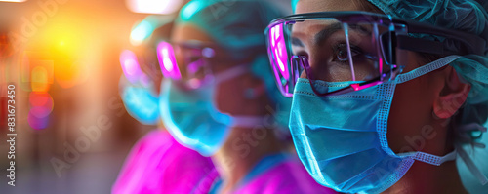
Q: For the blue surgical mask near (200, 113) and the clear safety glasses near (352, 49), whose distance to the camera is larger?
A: blue surgical mask
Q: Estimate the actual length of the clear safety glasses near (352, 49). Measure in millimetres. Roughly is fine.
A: 212
